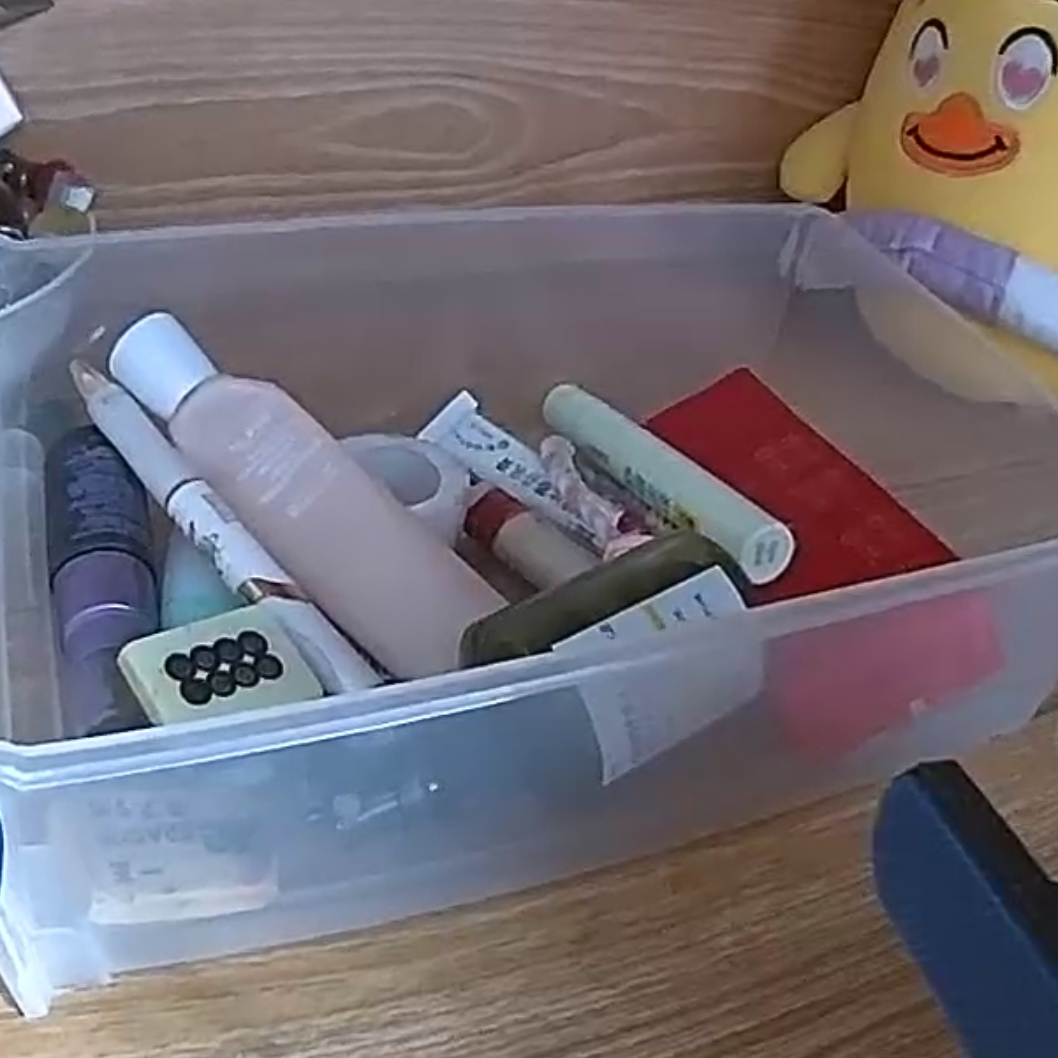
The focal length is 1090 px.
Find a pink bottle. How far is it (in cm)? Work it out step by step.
Position in the image: (356, 550)
Edge pixels: (254, 534), (340, 448)
Size in pixels = √((340 − 254)² + (534 − 448)²) = 122 px
Actual size ≈ 2.8 cm
Depth = focal length × actual size ÷ size in pixels = 1090 × 2.8 ÷ 122 = 25.0 cm
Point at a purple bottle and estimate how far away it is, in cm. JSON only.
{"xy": [102, 550], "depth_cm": 23.4}
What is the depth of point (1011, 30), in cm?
31.0
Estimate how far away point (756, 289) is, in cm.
32.9
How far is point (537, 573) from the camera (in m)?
0.266
